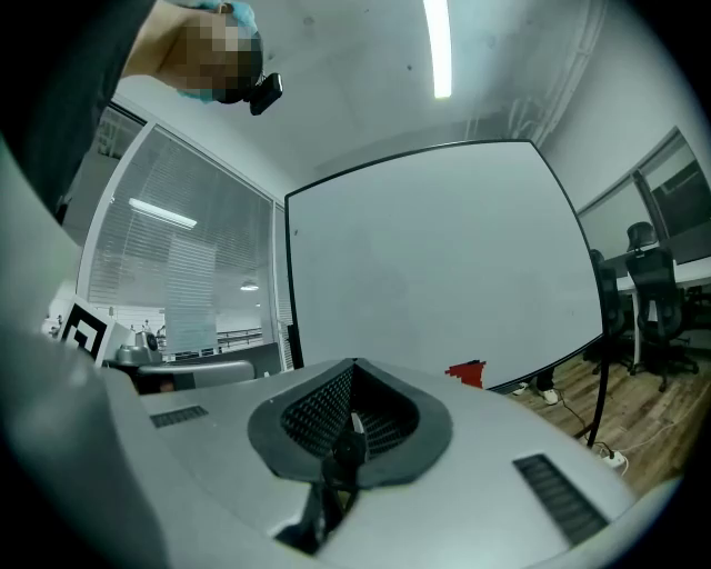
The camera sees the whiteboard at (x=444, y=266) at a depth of 43.8 cm.
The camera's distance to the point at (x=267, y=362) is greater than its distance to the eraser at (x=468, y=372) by 73.2 cm.
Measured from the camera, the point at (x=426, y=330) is 42.8 cm away.
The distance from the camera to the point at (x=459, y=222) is 44.0 cm.
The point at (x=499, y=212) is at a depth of 40.3 cm.
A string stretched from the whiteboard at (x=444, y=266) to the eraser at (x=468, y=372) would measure 30.5 cm.
